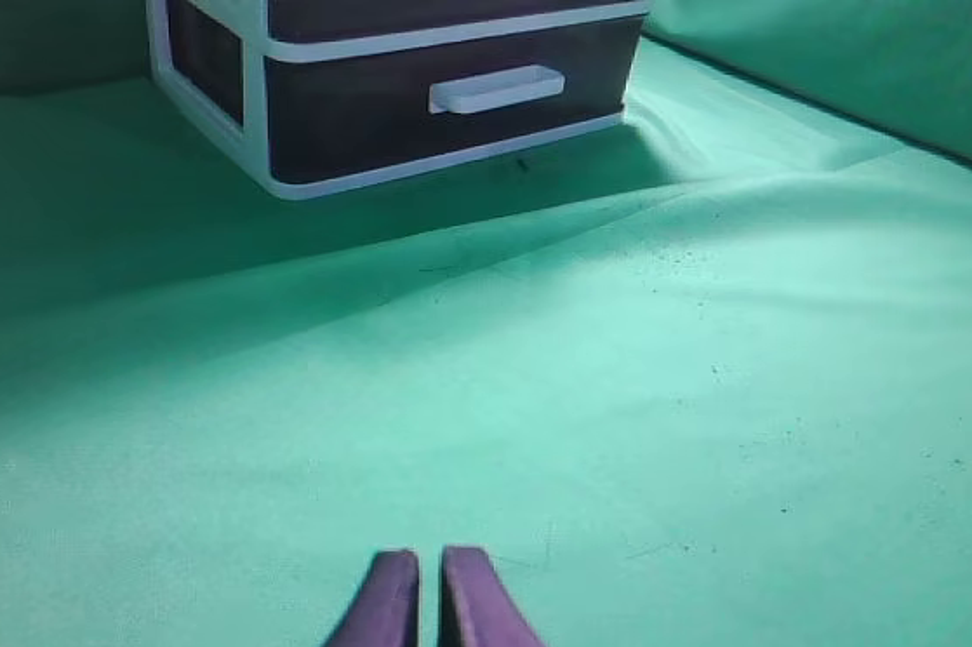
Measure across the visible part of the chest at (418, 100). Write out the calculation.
Real size ≈ 36.9 cm
Opposite edges: (171, 100), (623, 100)
Size in the image = 623 - 171 = 452 px
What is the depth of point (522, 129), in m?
0.676
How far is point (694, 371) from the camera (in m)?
0.483
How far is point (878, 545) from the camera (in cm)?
39.5
